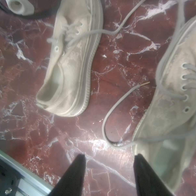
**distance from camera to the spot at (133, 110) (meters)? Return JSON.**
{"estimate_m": 0.210}

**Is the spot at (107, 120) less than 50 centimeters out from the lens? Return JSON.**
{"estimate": true}

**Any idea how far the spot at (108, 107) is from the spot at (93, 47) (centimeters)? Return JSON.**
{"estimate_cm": 12.1}

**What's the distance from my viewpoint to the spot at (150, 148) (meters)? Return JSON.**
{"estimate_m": 0.136}

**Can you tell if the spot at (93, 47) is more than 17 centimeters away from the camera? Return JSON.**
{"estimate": true}

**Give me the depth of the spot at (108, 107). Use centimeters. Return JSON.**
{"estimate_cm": 22.8}

